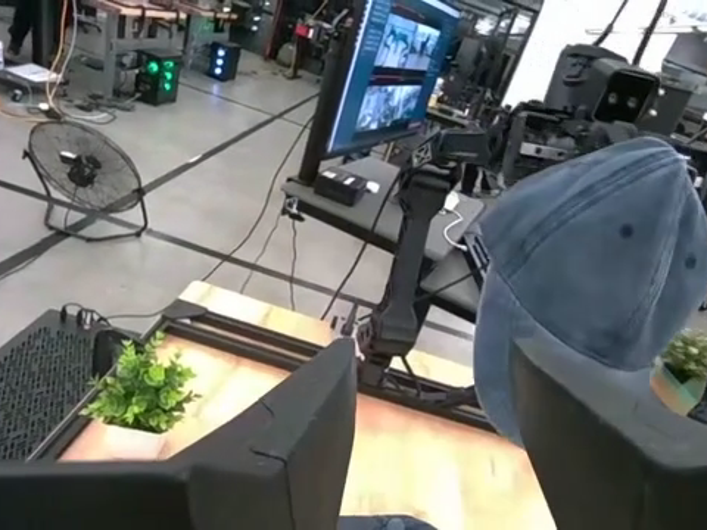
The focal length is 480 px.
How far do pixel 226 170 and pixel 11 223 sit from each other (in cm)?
167.1

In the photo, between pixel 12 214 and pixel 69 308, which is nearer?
pixel 69 308

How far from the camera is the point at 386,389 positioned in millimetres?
848

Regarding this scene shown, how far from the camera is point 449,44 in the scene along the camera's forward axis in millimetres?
1551

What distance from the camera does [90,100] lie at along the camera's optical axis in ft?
13.996

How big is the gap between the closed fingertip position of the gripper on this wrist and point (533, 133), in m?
0.327

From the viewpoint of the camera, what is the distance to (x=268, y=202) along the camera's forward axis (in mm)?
3560

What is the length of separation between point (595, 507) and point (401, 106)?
4.763ft

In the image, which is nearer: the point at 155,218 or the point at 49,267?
the point at 49,267

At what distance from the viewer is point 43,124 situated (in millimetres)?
2415

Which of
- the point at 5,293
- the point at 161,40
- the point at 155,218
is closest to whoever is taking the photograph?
the point at 5,293

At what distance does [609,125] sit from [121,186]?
2600 millimetres

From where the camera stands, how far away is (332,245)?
3287 mm

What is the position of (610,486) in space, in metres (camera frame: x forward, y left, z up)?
(0.064, -0.036, -0.031)

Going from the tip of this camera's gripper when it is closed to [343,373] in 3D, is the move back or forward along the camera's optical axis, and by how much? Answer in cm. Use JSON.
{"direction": "back", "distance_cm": 2.1}

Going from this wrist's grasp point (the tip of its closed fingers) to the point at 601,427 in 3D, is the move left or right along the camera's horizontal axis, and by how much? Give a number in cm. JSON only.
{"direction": "right", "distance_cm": 1.8}

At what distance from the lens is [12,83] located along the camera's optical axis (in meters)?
3.859

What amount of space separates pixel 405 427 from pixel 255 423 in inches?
30.81

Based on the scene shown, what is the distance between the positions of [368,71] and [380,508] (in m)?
0.920

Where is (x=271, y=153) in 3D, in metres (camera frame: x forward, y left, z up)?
(4.539, 0.759, 1.043)

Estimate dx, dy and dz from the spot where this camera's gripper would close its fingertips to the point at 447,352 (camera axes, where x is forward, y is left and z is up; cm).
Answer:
(241.6, -48.7, -44.9)

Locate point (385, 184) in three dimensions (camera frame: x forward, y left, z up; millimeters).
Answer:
(1403, -95, 235)

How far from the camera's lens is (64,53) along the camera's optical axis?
13.233 ft

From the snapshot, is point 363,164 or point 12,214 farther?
point 12,214

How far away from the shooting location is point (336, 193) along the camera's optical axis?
1223 mm

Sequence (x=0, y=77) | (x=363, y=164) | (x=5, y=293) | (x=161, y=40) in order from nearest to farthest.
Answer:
(x=363, y=164), (x=5, y=293), (x=0, y=77), (x=161, y=40)

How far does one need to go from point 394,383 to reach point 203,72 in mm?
6121
